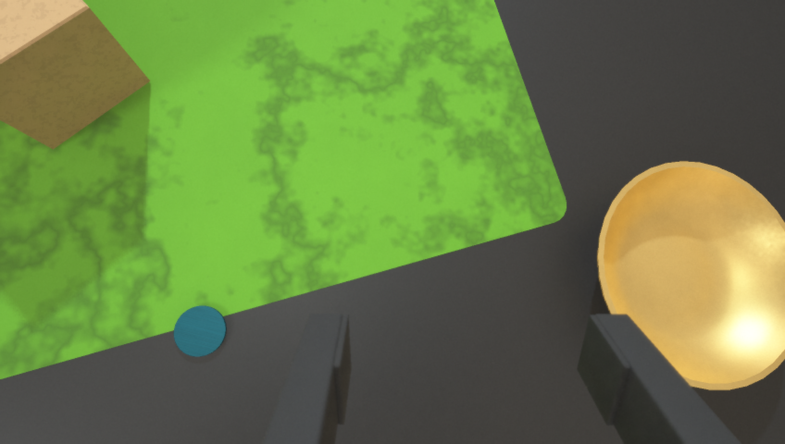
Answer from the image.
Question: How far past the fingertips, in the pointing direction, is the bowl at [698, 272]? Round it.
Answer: 0.12m.

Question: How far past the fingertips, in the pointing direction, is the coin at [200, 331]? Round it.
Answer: 0.07m.

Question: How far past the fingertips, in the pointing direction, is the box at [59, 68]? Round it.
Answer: 0.10m.

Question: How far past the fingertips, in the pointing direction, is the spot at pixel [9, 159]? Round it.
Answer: 0.11m.

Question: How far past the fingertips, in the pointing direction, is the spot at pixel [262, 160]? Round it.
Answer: 0.13m.

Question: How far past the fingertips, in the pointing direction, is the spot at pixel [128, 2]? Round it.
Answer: 0.17m.

